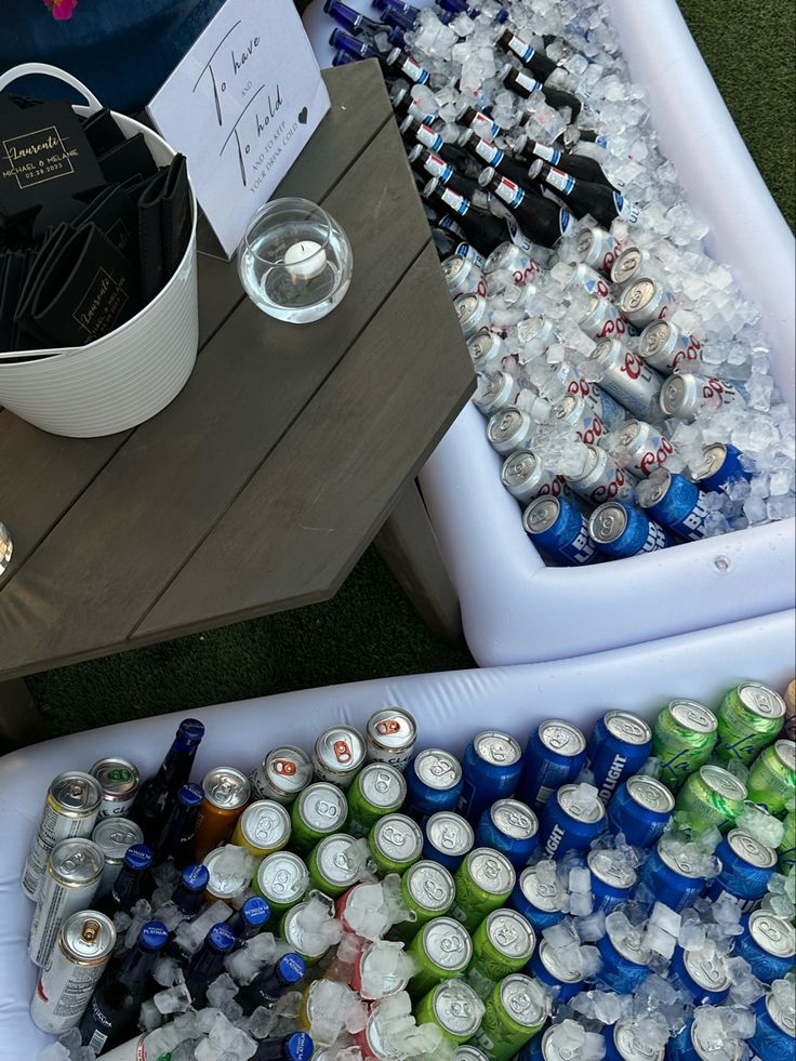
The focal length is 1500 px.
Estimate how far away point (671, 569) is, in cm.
151.5
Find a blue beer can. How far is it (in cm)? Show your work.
Position in the image: (551, 760)
Edges: (528, 805), (571, 723)
Apparent span = sqrt((571 - 528)^2 + (805 - 723)^2) = 93 px
Physical span ≈ 9.0 cm
Depth = focal length * physical span / apparent span = 1500 * 9.0 / 93 = 145.2 cm
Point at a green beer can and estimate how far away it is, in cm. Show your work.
Position in the image: (682, 740)
Edges: (668, 787), (694, 700)
Apparent span = sqrt((694 - 668)^2 + (787 - 700)^2) = 91 px
Physical span ≈ 8.9 cm
Depth = focal length * physical span / apparent span = 1500 * 8.9 / 91 = 146.7 cm
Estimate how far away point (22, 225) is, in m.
1.168
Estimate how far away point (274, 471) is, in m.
1.239
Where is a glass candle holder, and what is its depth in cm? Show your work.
Position in the image: (294, 261)
Edges: (278, 199), (310, 320)
Apparent span = sqrt((310 - 278)^2 + (320 - 199)^2) = 125 px
Physical span ≈ 10.5 cm
Depth = focal length * physical span / apparent span = 1500 * 10.5 / 125 = 126.0 cm
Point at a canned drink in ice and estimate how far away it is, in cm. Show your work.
Position in the image: (64, 891)
Edges: (31, 960), (88, 839)
Apparent span = sqrt((88 - 31)^2 + (960 - 839)^2) = 134 px
Physical span ≈ 11.6 cm
Depth = focal length * physical span / apparent span = 1500 * 11.6 / 134 = 129.9 cm
